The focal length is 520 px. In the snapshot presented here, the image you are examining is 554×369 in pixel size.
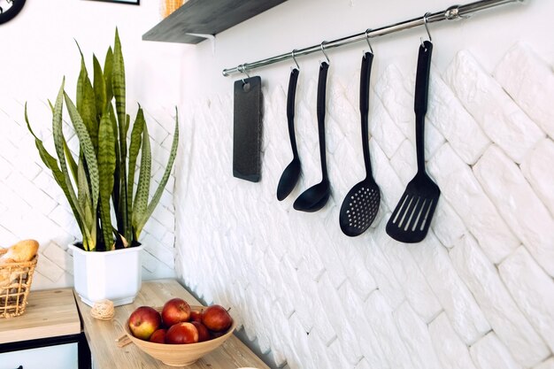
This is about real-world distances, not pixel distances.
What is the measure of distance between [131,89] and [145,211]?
0.49 metres

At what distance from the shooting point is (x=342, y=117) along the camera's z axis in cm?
98

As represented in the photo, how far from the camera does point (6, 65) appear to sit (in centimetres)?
175

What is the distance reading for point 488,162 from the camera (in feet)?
2.24

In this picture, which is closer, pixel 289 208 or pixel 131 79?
pixel 289 208

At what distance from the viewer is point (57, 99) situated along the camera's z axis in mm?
1601

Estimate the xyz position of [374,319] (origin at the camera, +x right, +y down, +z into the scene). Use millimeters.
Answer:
(174, 239, 920)

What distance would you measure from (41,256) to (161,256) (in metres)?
0.43

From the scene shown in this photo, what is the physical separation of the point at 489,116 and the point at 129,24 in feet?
5.14

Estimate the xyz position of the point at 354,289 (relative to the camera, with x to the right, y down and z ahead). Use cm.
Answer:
(15, 20, 97)

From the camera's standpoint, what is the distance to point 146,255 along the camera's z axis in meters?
2.01

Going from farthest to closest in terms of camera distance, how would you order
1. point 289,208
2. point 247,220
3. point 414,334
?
point 247,220, point 289,208, point 414,334

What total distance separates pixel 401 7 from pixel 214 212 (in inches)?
38.5

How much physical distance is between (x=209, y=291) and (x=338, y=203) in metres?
0.82

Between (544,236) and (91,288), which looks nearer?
(544,236)

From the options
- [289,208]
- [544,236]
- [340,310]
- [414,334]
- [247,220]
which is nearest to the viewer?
[544,236]

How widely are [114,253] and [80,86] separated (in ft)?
1.81

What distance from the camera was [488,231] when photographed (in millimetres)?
687

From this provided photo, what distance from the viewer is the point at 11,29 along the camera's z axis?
1.75 metres

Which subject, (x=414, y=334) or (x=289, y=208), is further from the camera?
(x=289, y=208)

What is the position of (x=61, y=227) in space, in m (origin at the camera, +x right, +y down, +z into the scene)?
(-0.78, 0.16, 1.86)

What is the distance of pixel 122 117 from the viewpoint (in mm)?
1689

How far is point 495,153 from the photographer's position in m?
0.67
